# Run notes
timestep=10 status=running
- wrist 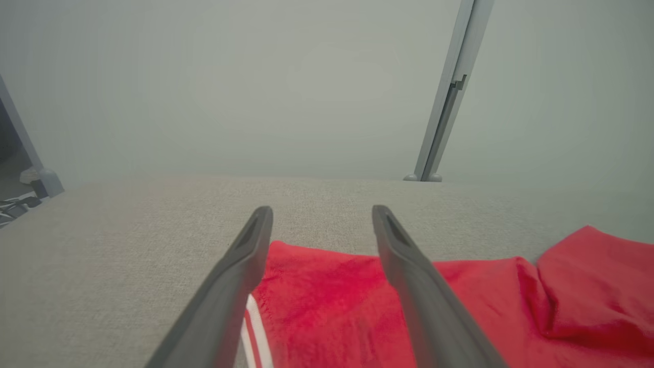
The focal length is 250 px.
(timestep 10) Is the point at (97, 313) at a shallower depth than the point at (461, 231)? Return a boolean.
True
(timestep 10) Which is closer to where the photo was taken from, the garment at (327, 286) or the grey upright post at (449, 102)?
garment
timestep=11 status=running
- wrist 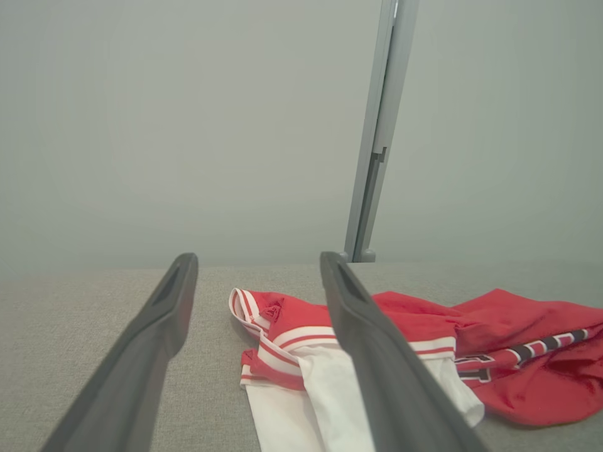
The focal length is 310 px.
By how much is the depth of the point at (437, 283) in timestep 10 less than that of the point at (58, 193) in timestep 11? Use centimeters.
53
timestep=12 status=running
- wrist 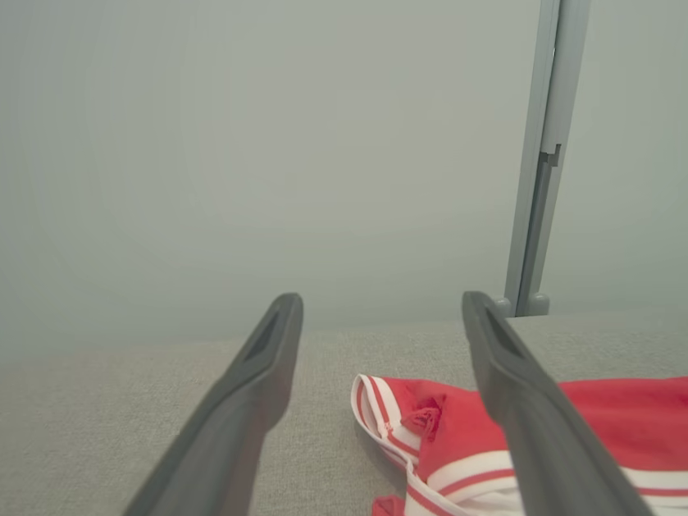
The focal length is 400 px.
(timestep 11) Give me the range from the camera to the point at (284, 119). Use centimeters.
66
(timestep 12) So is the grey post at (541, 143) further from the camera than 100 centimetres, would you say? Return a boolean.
False
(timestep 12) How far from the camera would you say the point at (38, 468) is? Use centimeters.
26
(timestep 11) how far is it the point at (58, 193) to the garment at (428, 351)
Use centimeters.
73
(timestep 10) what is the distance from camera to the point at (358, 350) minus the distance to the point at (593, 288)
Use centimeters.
-4
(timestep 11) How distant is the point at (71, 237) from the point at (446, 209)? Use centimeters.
91
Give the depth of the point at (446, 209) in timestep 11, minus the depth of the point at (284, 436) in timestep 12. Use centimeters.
58
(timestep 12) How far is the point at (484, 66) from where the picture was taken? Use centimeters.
56
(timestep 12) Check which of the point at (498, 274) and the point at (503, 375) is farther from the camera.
point at (498, 274)
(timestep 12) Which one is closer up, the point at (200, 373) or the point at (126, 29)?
point at (200, 373)
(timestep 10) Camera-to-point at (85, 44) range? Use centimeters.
48
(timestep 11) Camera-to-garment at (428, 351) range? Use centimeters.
27
